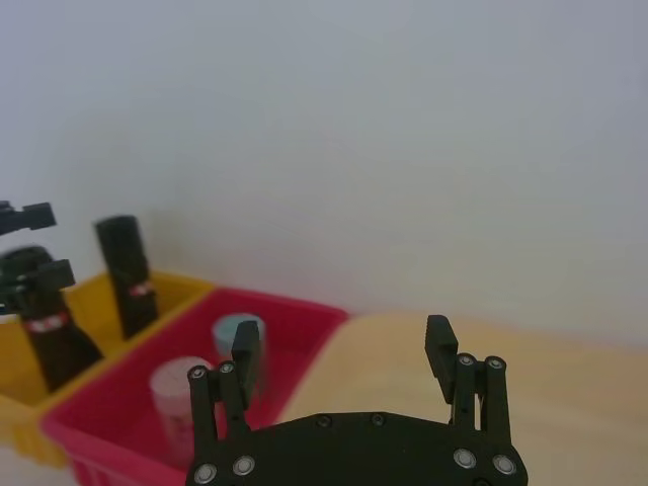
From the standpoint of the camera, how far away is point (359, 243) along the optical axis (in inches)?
17.29

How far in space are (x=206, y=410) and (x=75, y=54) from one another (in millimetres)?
527

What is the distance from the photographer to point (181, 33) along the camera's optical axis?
41.8 centimetres

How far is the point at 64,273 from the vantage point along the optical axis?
1.237ft

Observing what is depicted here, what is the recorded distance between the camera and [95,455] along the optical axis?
0.892ft

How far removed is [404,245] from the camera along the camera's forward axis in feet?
1.37

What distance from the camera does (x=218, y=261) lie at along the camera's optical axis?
526 millimetres

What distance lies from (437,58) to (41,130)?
0.54 m

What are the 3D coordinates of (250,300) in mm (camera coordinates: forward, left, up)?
(473, 89, -68)

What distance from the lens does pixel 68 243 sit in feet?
2.05

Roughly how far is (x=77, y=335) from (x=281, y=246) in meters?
0.24

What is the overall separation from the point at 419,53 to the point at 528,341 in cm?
28.4

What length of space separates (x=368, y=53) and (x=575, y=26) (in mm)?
161

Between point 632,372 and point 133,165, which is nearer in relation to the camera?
point 632,372

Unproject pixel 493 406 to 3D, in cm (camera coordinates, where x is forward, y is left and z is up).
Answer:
(13.1, -5.6, -5.4)

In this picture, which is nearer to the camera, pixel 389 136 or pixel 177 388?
pixel 177 388

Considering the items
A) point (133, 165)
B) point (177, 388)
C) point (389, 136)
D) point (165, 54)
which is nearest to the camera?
point (177, 388)

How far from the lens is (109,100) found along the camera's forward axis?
0.49 metres

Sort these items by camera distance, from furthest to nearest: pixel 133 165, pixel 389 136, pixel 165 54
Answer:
1. pixel 133 165
2. pixel 165 54
3. pixel 389 136

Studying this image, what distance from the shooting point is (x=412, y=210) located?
1.306 feet

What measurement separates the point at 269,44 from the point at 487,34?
0.656 ft

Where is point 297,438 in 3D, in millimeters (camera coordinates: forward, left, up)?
(106, 8, -53)

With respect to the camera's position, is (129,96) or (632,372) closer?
(632,372)
